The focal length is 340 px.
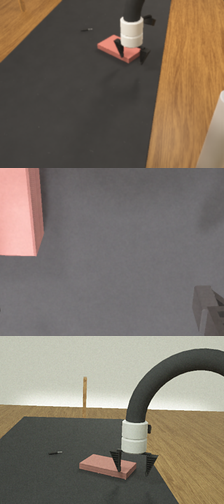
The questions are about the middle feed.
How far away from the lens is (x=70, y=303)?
0.562ft

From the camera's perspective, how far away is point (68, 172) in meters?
0.136

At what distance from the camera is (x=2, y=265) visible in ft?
0.522

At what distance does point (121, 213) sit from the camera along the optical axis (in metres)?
0.146

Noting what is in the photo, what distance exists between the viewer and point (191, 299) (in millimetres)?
171

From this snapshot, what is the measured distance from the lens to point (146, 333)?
183mm

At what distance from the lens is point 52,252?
0.511 ft
